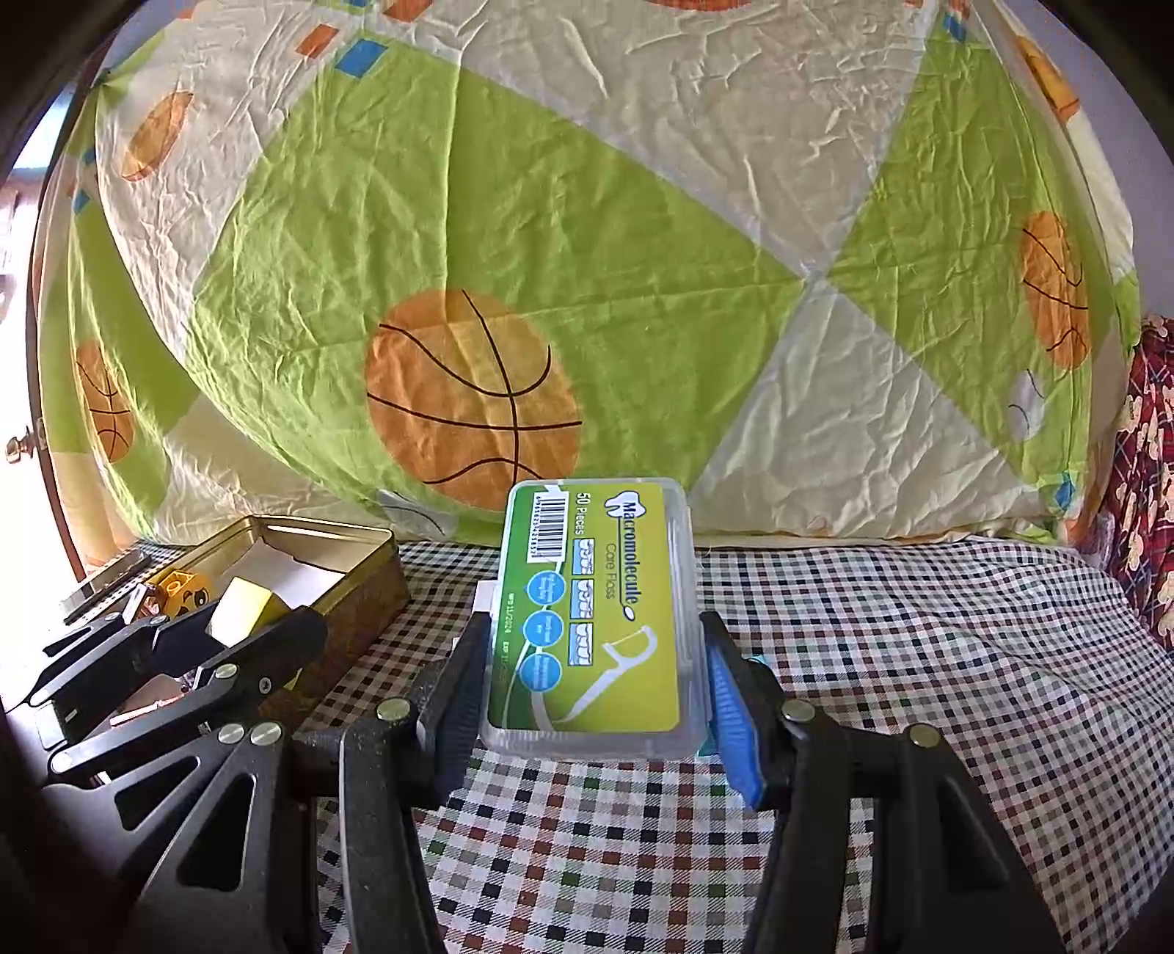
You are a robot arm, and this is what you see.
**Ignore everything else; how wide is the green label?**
42 mm

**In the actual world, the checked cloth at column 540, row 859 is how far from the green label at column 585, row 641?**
113 mm

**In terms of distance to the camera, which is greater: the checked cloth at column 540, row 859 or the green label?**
The checked cloth

